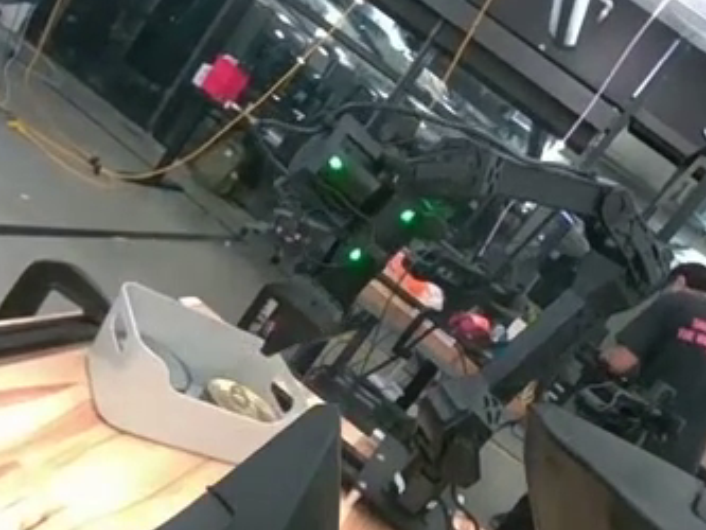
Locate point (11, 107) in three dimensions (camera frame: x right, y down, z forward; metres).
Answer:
(-2.108, -0.971, 4.381)

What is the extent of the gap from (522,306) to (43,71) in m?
4.279

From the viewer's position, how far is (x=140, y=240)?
385.6 centimetres

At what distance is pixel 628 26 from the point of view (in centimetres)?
464.1

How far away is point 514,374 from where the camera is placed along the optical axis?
29.07 inches

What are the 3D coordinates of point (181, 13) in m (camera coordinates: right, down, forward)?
(-1.195, -1.750, 4.965)

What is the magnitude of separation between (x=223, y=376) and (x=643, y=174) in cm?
451.8

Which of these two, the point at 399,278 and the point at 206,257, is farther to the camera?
the point at 206,257

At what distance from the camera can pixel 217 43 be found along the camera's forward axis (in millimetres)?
4921

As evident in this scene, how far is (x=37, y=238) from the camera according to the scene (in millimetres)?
3088

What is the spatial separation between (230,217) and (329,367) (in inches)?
89.91

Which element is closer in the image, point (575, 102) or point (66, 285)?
point (66, 285)

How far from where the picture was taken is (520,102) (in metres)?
4.763

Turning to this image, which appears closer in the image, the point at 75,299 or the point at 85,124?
the point at 75,299

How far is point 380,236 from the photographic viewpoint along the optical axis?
0.612 metres

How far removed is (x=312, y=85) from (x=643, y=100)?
7.430ft

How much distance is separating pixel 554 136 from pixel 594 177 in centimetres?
426.3

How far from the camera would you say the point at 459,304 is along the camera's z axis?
7.142ft

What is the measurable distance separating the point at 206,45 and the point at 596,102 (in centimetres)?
271.7

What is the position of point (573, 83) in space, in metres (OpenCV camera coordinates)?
(1.505, -1.229, 4.704)

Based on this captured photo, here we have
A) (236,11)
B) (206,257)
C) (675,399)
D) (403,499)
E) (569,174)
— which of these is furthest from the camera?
(236,11)

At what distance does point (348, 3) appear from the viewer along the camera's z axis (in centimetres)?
482.8

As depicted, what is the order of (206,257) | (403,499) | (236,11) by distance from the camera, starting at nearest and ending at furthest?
(403,499)
(206,257)
(236,11)
